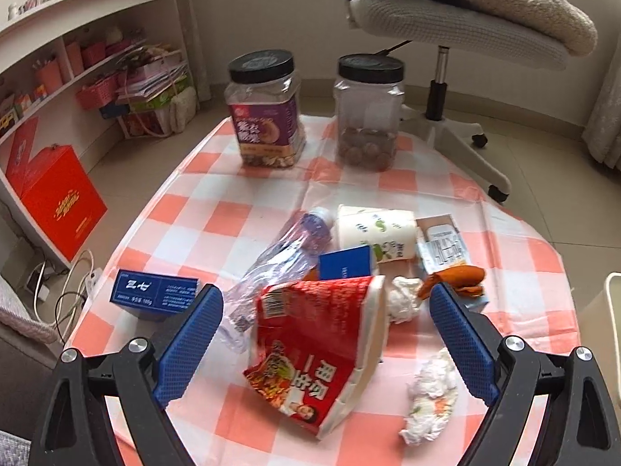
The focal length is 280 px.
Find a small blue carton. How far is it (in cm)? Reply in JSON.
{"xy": [345, 263], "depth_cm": 25.1}
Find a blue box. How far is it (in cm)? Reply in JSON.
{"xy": [156, 290], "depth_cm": 21.9}
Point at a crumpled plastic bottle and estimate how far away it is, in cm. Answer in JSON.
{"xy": [283, 261], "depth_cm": 25.1}
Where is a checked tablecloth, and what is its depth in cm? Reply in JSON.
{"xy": [197, 229], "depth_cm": 34.4}
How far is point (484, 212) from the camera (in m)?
0.34
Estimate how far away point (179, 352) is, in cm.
6.9
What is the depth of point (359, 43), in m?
1.02
